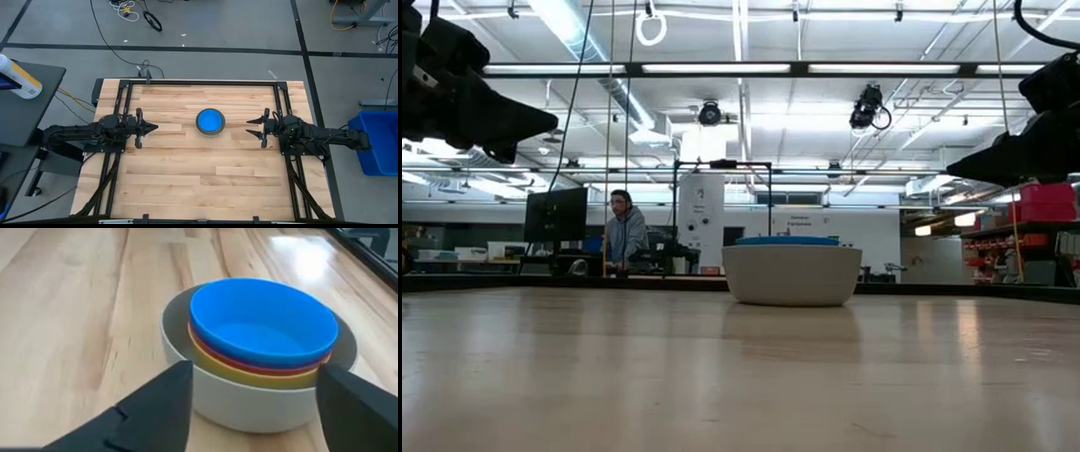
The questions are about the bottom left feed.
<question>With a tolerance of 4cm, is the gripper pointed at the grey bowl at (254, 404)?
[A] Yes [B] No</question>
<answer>B</answer>
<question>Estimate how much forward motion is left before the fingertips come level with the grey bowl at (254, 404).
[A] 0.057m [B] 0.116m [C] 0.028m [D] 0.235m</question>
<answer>B</answer>
